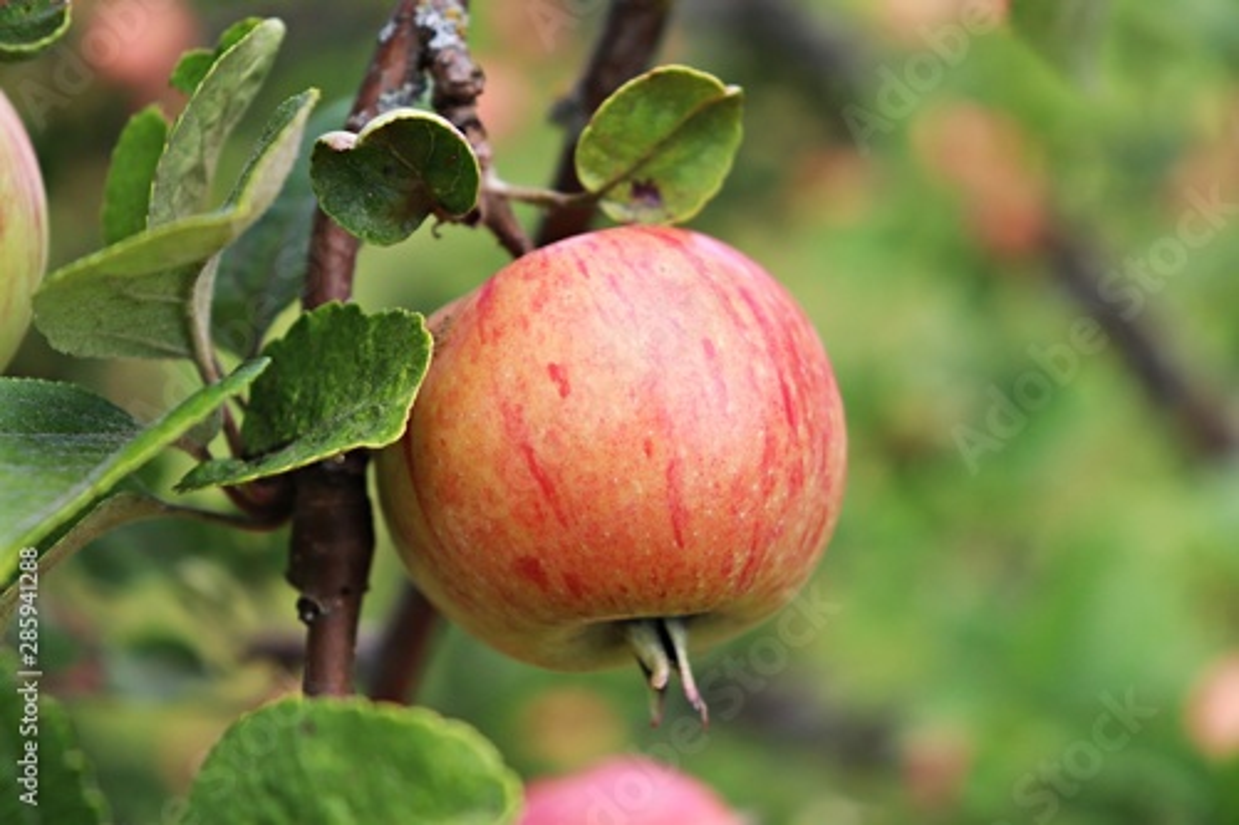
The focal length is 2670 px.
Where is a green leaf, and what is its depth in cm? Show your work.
Location: (164, 263)
Opposite edges: (60, 350), (315, 100)
Size in the image = √((315 - 60)² + (350 - 100)²) = 357 px
Physical size ≈ 5.1 cm
Distance = focal length · physical size / size in the image = 2670 · 5.1 / 357 = 38.1 cm
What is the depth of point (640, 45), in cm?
51.7
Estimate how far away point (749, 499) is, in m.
0.41
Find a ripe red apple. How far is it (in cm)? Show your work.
Location: (620, 452)
Opposite edges: (432, 600), (799, 308)
Size in the image = √((799 - 432)² + (600 - 308)²) = 469 px
Physical size ≈ 7.2 cm
Distance = focal length · physical size / size in the image = 2670 · 7.2 / 469 = 41.0 cm
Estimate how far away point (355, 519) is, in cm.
41.7
